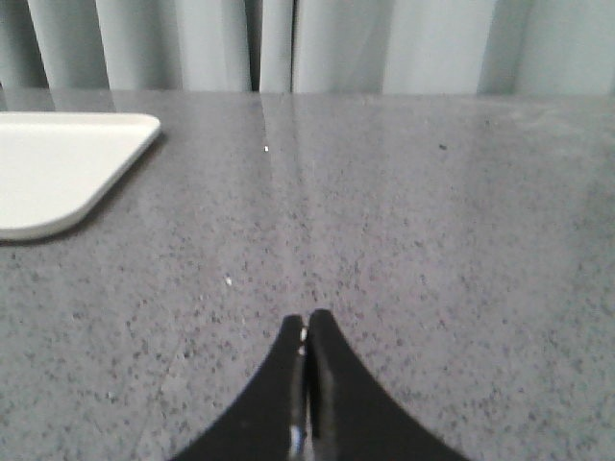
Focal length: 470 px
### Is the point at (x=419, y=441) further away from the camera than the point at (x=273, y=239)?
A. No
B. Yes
A. No

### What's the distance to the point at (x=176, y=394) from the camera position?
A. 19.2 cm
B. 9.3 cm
A. 19.2 cm

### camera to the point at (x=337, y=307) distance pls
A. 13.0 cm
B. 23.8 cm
B. 23.8 cm

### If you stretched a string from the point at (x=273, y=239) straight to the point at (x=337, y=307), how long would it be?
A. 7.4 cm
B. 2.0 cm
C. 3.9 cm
A. 7.4 cm

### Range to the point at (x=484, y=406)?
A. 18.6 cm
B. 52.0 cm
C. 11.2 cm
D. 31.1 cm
A. 18.6 cm

